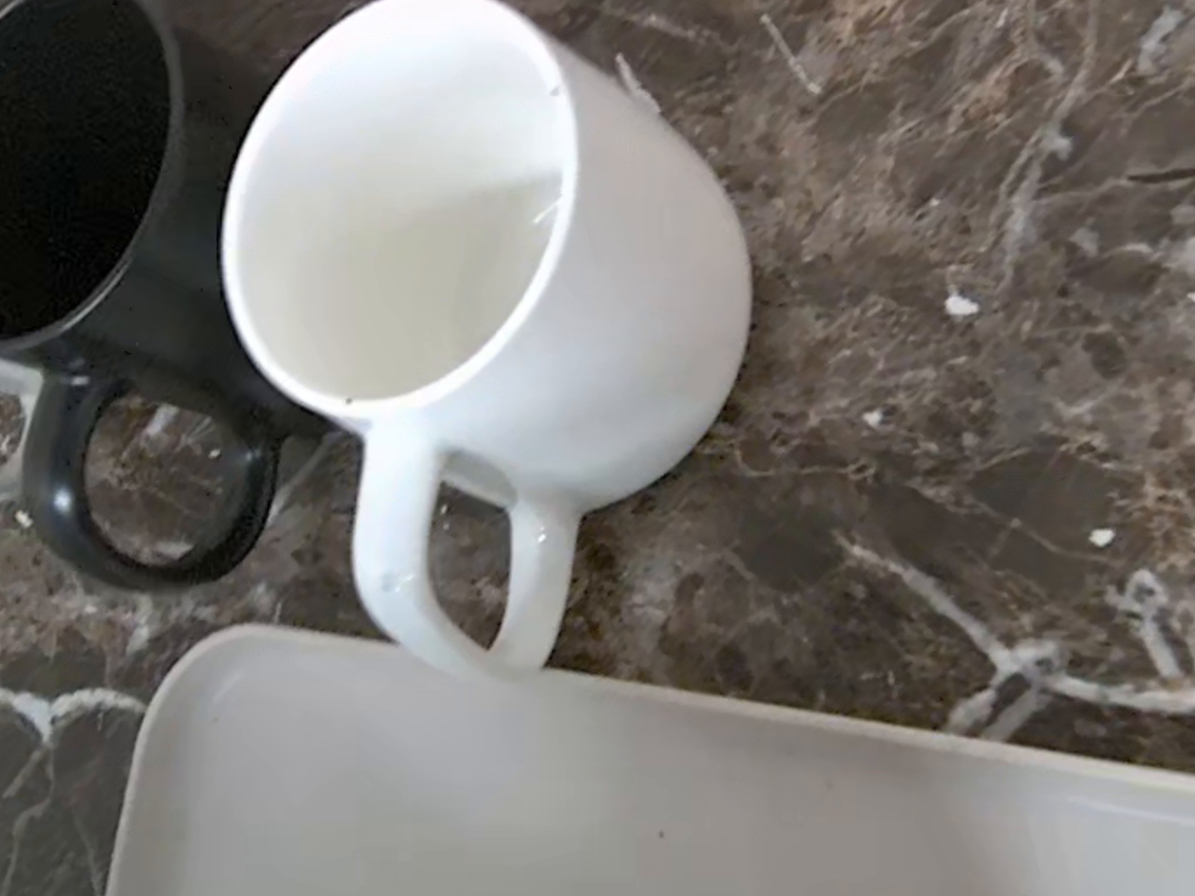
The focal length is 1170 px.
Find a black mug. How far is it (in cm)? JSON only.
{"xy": [91, 117], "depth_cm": 28.9}
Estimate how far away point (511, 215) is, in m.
0.309
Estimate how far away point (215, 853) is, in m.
0.303
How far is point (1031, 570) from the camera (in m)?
0.250
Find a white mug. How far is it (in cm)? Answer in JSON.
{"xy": [453, 147], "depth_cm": 27.8}
